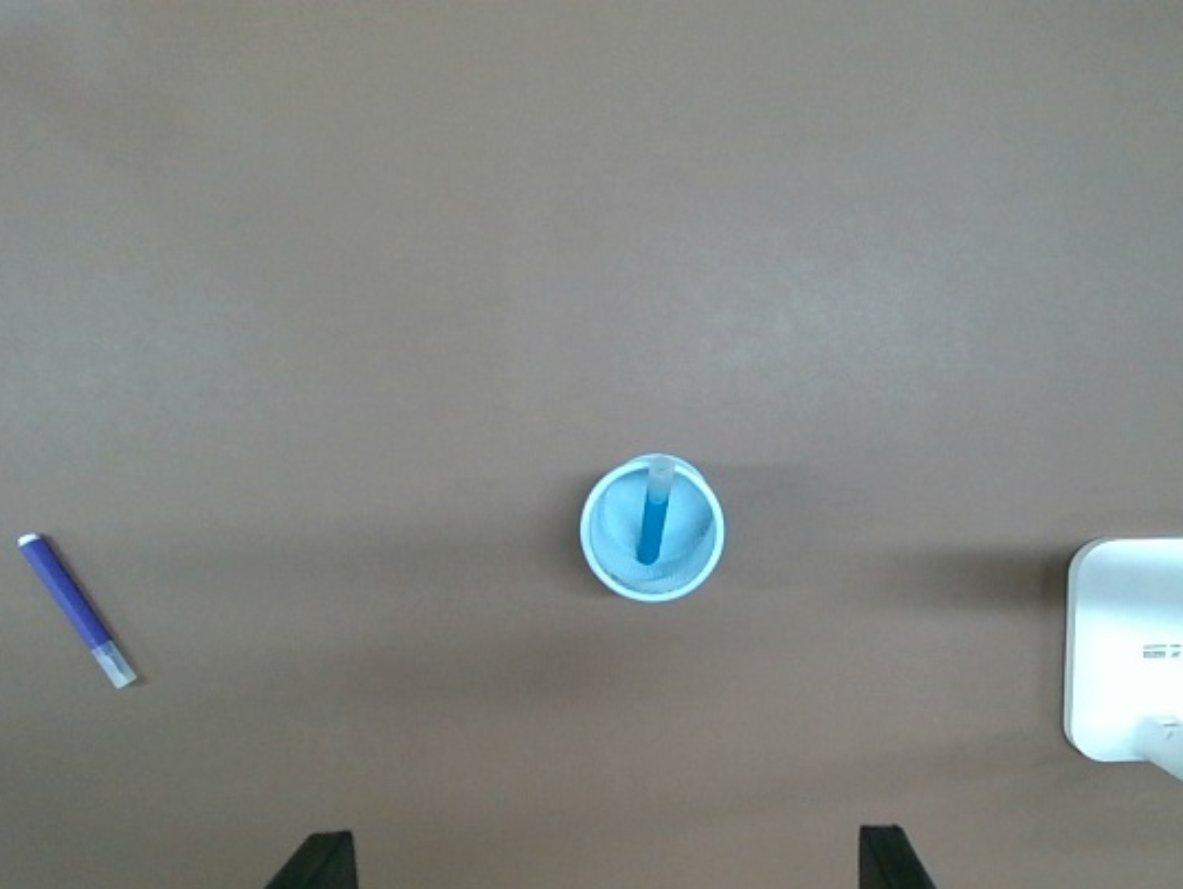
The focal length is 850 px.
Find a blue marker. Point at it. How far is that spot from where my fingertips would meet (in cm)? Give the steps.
Where the fingertips would meet: at (608, 841), depth ~ 16.4 cm
Blue marker: at (36, 549), depth ~ 62.7 cm
Ahead = object depth - fingertip depth = 62.7 - 16.4 = 46.3 cm
Right of the fingertips ~ -45.7 cm
Down from the fingertips ~ -4.7 cm
Total distance = sqrt(ahead**2 + right**2 + down**2) = sqrt(46.3**2 + (-45.7)**2 + (-4.7)**2) = 65.2 cm
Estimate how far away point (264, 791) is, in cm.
66.3
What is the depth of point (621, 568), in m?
0.591
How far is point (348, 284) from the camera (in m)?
0.607
